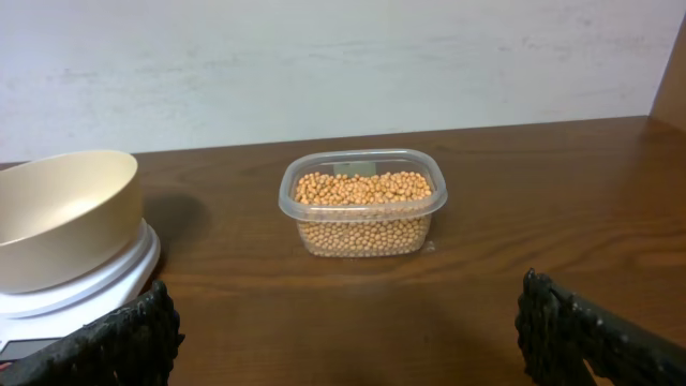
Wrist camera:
> Is point (240, 362) located more distant from the camera compared to point (389, 125)?
no
> Is point (649, 143) located more distant from the camera compared to point (594, 324)?
yes
> Is point (576, 116) located more distant from the camera compared to point (90, 216)?
yes
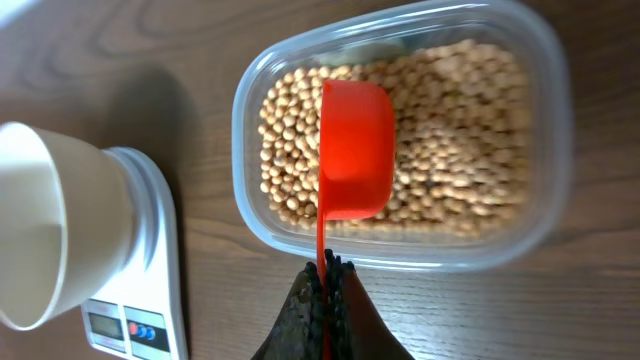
> Is point (195, 190) located more distant from the camera compared to point (352, 254)?
yes
> Is point (483, 250) located more distant from the camera compared to point (138, 164)?
no
> Is point (285, 241) located more distant from the camera compared to point (149, 43)?
no
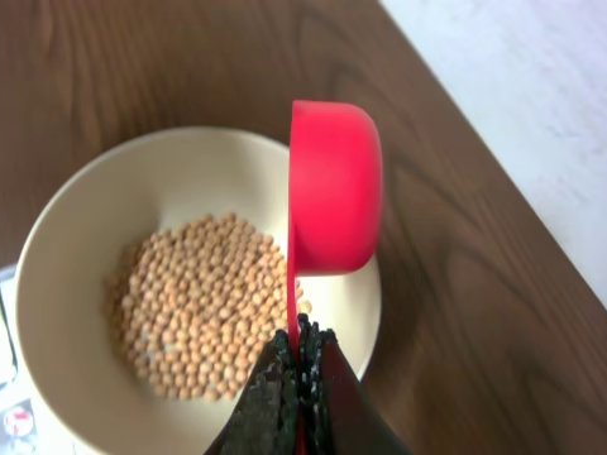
> Is point (181, 86) located more distant from the camera compared to point (1, 225)?
yes
> Is point (541, 396) located more distant from the camera compared to point (488, 206)?
no
